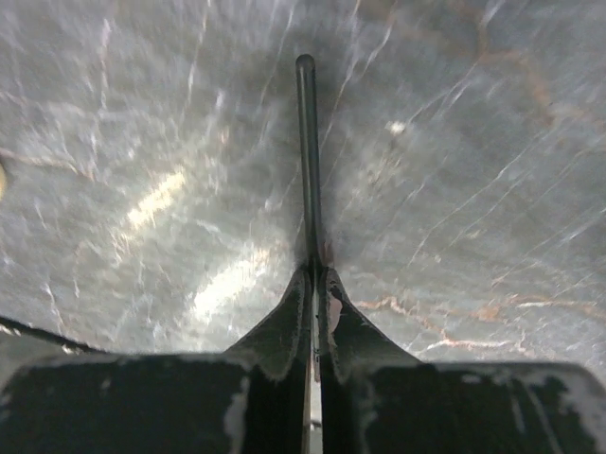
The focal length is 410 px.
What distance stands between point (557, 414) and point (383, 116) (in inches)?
3.34

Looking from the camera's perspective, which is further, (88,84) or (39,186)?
(39,186)

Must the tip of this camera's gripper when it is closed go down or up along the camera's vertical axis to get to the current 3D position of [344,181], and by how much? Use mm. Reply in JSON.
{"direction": "up", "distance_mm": 32}

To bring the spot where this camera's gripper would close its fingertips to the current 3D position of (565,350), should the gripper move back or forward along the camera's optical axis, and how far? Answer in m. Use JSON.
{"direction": "forward", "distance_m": 0.052}

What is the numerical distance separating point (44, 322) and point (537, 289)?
199mm

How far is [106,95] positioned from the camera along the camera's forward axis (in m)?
0.098

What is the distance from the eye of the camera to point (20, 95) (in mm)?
98

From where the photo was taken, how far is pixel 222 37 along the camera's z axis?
89 millimetres

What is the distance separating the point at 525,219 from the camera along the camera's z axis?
0.433ft

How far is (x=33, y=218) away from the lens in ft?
0.415

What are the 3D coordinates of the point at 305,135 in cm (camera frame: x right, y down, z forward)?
(0.1, -2.3, 10.5)

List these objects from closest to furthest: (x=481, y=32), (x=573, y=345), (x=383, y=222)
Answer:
(x=481, y=32)
(x=383, y=222)
(x=573, y=345)

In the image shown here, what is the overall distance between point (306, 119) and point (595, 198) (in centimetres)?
9.7

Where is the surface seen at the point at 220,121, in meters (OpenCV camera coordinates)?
(-0.021, -0.027, 0.104)

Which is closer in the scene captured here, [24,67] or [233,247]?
[24,67]

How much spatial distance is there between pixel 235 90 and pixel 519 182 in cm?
8.6

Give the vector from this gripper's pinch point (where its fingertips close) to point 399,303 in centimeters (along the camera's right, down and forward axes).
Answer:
(3.5, 1.2, 1.6)

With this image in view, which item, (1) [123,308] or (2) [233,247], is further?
(1) [123,308]

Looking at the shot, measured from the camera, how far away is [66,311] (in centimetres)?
16.3

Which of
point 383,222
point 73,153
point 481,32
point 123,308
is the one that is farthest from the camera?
point 123,308

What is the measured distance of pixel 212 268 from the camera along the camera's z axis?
0.146 meters

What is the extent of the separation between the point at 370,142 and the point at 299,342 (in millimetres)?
56

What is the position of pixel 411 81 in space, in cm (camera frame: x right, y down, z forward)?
(2.6, -3.5, 9.7)

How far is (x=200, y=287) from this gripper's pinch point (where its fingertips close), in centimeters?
4.3

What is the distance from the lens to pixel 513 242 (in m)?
0.140

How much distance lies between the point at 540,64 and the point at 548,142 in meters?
0.025

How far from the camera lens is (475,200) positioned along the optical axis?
0.125m
